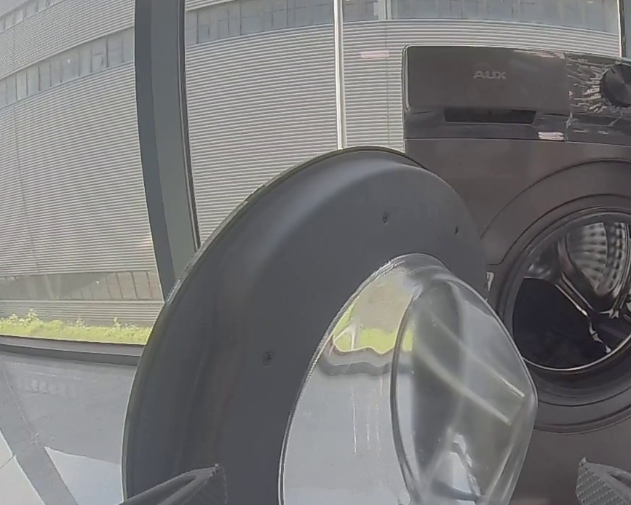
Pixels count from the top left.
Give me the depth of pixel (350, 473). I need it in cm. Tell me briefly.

22.8 centimetres from the camera.

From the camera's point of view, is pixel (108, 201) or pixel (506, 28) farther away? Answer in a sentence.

That would be pixel (108, 201).

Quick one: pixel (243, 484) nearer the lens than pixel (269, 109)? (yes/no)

Yes

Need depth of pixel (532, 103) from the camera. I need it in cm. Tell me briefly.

Approximately 41.1 centimetres.

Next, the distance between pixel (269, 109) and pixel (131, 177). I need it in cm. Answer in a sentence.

It's about 51.6 centimetres.

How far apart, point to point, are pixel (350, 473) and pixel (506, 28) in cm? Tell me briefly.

Roughly 119.3 centimetres in a straight line.

